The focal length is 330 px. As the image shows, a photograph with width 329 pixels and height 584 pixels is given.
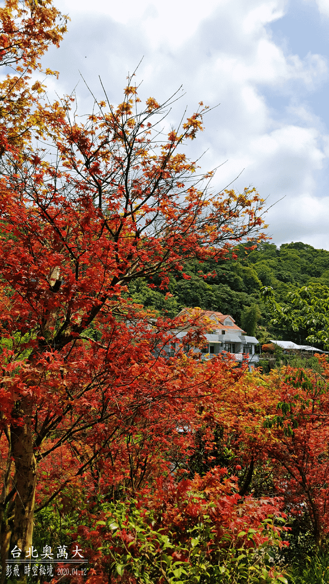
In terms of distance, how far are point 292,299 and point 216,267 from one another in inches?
96.4

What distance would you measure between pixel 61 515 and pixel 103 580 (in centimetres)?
179

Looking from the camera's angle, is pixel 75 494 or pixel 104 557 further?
pixel 75 494

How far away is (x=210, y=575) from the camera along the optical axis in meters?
2.71

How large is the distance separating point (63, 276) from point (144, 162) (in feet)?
7.29

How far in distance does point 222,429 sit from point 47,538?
4.07 m

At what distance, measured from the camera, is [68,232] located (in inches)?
177

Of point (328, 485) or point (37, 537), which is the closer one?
point (37, 537)

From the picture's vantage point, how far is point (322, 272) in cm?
4575

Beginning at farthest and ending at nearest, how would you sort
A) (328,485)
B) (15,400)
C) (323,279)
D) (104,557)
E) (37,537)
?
(323,279) > (328,485) > (37,537) > (104,557) > (15,400)

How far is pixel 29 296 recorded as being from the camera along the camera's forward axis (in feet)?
11.5

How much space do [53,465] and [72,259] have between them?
3229 millimetres

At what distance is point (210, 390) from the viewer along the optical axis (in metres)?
4.96

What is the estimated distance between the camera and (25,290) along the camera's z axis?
3.55 meters

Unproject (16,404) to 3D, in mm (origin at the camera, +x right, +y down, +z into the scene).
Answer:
(-1652, 1251, 3730)

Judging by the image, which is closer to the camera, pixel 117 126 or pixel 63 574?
pixel 63 574

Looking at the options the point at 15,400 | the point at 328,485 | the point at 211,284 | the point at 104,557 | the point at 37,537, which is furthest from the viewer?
the point at 211,284

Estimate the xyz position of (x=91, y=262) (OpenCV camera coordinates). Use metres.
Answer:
(-0.87, -0.35, 3.98)

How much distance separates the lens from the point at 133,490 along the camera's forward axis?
4.64 meters

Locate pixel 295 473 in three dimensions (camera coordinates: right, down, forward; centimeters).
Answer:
(246, 343, 630)

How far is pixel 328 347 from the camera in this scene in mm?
5727

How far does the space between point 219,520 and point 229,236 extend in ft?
13.4

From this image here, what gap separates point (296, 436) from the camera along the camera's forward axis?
6258mm
